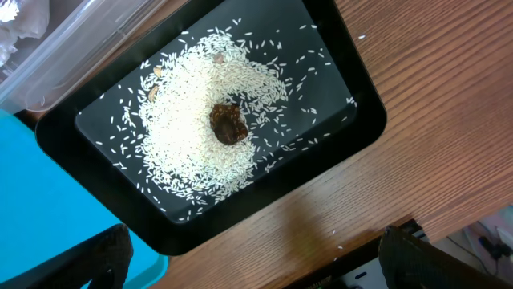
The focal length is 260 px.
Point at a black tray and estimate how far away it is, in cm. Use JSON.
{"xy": [171, 236], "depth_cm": 30.0}
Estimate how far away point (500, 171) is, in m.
0.321
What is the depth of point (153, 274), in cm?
33.2
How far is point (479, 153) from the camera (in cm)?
30.9
